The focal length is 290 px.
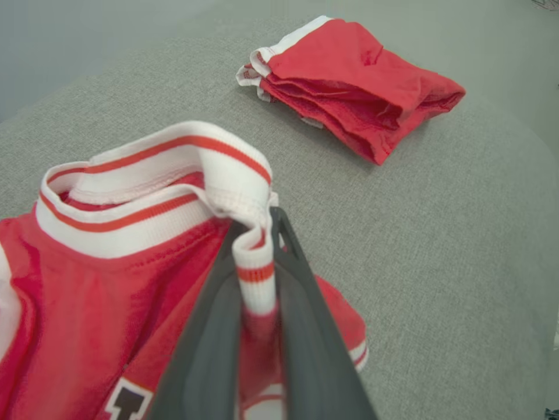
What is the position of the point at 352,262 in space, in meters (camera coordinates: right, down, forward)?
(0.042, 0.030, 0.169)

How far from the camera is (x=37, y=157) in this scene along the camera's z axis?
14.2cm

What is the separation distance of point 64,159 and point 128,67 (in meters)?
0.079

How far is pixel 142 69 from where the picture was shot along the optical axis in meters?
0.185

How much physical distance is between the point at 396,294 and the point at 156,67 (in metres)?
0.212

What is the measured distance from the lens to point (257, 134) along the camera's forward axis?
0.610 ft

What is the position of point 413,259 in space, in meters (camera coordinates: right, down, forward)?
(0.080, 0.030, 0.179)

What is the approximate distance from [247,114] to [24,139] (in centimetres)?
13.3

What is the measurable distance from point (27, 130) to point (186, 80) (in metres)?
0.102

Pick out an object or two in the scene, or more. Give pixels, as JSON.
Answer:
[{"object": "garment", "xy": [100, 291]}]

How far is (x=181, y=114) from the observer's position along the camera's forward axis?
6.91 inches

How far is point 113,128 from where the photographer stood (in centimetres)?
16.0

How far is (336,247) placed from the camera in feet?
0.558

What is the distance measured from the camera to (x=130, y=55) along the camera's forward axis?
0.621ft

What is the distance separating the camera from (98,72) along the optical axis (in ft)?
0.570

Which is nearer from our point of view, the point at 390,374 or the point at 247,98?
the point at 390,374
